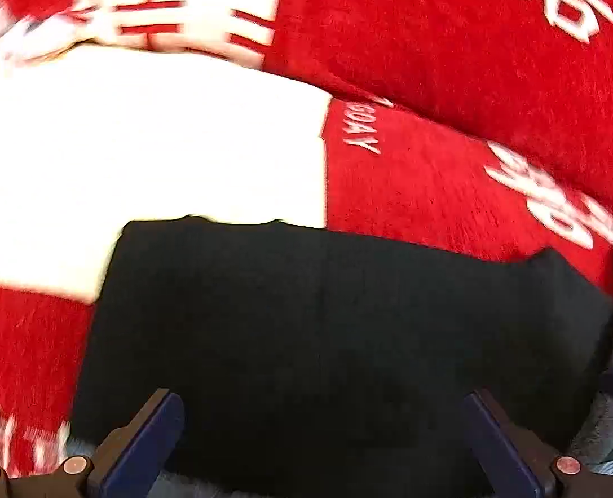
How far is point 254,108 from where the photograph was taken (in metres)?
0.33

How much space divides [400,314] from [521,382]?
92 mm

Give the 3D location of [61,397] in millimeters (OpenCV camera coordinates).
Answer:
(-126, 71, 135)

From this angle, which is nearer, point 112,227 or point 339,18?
point 112,227

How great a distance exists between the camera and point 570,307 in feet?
0.69

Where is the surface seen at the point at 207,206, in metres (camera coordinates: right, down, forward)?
(-0.068, -0.031, 0.237)

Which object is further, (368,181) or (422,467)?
(368,181)

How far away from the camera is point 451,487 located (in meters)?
0.13

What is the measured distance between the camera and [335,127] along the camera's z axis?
34.2cm

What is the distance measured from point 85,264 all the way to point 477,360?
24.2 centimetres

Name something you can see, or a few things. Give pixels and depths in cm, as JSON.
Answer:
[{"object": "large white panel", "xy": [106, 161], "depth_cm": 24.0}, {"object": "pants", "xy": [320, 336], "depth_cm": 17.2}, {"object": "red blanket", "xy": [433, 48], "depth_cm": 35.4}]

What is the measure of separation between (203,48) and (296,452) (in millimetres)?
462

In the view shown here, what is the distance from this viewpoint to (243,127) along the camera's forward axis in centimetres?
30.4

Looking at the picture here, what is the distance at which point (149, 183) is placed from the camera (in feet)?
0.78

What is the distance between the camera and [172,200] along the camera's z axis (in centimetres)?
23.2

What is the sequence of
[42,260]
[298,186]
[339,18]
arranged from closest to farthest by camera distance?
[42,260], [298,186], [339,18]

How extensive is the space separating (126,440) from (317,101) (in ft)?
1.22

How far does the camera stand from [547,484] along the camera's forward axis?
51 millimetres
